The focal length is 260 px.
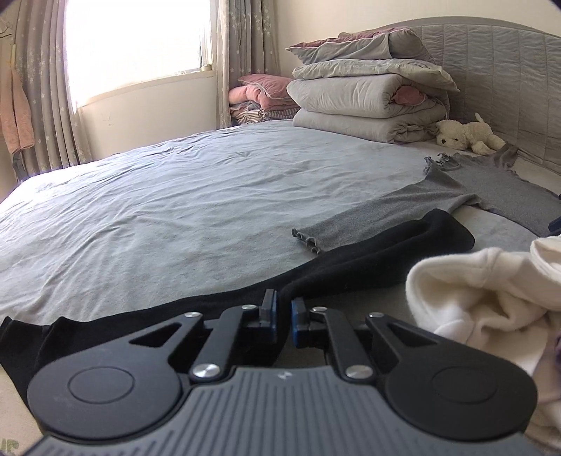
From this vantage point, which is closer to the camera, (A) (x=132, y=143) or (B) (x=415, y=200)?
(B) (x=415, y=200)

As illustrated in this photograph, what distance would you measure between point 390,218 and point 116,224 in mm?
406

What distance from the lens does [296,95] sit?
110.1 centimetres

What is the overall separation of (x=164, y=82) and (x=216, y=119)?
2.035 ft

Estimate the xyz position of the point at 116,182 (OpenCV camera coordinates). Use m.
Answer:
(-0.457, -0.140, 0.604)

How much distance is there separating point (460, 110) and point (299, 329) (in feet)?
4.208

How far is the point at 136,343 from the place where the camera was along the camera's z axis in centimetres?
6.6

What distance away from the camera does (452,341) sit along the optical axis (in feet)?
0.197

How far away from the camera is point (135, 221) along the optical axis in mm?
366

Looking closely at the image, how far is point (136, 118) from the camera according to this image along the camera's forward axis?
1.848 meters

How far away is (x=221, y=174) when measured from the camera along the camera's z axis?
0.551m

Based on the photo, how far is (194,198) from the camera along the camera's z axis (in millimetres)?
432

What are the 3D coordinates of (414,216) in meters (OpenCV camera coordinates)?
(0.181, -0.023, 0.326)

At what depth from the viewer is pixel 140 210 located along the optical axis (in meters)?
0.400

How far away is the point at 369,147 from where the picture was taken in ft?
2.359

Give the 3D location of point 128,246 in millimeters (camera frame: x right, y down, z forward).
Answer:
(-201, 17, 298)

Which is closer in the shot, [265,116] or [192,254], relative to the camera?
[192,254]

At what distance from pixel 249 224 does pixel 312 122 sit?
2.913ft

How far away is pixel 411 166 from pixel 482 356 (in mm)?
581

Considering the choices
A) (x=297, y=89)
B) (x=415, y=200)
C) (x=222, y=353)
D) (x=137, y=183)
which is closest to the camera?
(x=222, y=353)

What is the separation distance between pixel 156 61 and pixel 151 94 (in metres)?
0.378

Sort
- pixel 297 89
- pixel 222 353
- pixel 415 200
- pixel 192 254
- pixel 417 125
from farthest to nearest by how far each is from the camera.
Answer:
pixel 297 89 > pixel 417 125 > pixel 415 200 > pixel 192 254 > pixel 222 353

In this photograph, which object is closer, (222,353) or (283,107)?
(222,353)
